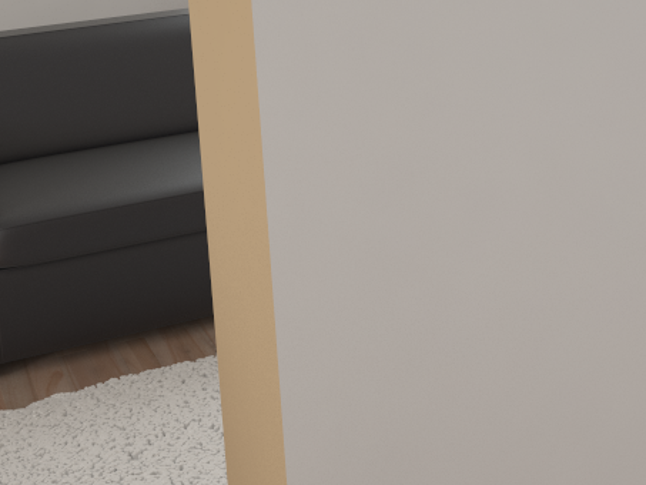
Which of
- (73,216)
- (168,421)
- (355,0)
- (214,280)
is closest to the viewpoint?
(355,0)

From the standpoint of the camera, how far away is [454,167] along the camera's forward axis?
135cm

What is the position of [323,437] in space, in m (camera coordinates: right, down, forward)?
(0.00, 0.20, 1.39)

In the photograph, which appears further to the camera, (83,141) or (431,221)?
(83,141)

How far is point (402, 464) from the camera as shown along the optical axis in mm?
1438

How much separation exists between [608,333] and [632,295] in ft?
0.17

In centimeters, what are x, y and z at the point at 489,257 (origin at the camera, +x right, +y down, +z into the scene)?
(18, 2, 140)

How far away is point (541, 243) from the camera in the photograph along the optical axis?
4.66 feet

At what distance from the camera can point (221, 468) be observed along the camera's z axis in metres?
3.17

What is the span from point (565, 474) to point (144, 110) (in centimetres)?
296

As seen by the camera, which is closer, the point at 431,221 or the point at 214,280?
the point at 431,221

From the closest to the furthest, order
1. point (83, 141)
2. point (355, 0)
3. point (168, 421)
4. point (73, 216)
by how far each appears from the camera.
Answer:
point (355, 0), point (168, 421), point (73, 216), point (83, 141)

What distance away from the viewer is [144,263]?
3.82m

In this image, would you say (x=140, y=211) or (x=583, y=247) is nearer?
(x=583, y=247)

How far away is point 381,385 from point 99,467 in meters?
1.96

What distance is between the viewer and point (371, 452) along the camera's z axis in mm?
1419

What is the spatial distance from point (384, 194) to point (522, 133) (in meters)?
0.17

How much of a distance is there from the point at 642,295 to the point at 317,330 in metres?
0.41

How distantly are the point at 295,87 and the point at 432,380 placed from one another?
37cm

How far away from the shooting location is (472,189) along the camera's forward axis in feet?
4.49

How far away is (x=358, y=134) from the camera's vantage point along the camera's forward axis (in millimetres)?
1300

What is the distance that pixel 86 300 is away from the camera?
3.79 meters

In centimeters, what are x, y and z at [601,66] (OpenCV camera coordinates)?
(31, -19, 138)
